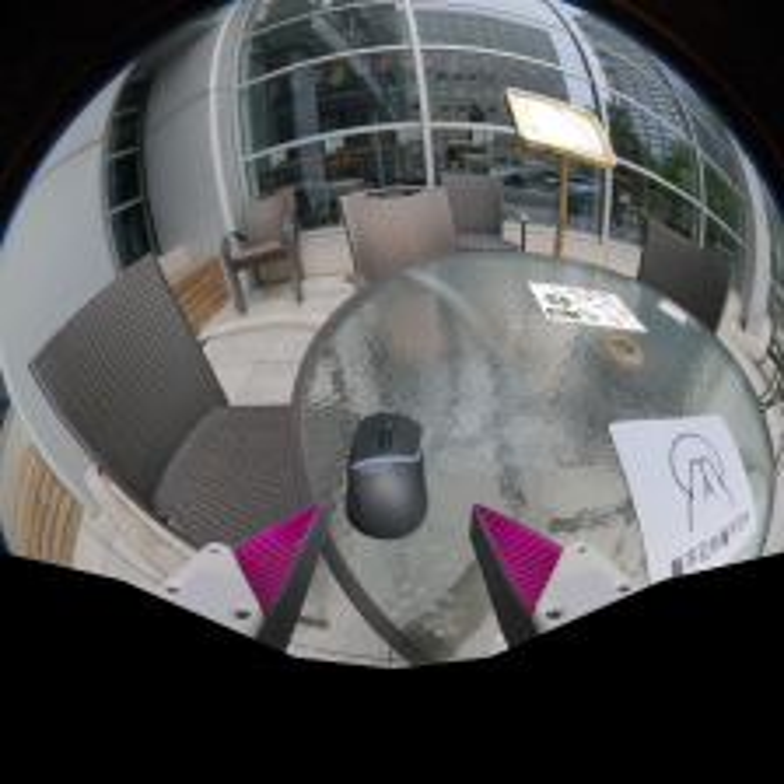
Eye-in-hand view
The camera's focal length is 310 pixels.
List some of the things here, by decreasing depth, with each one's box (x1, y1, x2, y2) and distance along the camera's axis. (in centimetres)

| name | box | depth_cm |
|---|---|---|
| brown wicker chair | [220, 189, 304, 315] | 237.2 |
| wooden bench | [172, 256, 228, 332] | 228.1 |
| brown wicker chair | [441, 172, 528, 252] | 200.8 |
| brown wicker chair | [340, 189, 458, 287] | 115.5 |
| colorful printed paper | [528, 284, 648, 332] | 45.6 |
| black computer mouse | [346, 413, 427, 539] | 21.0 |

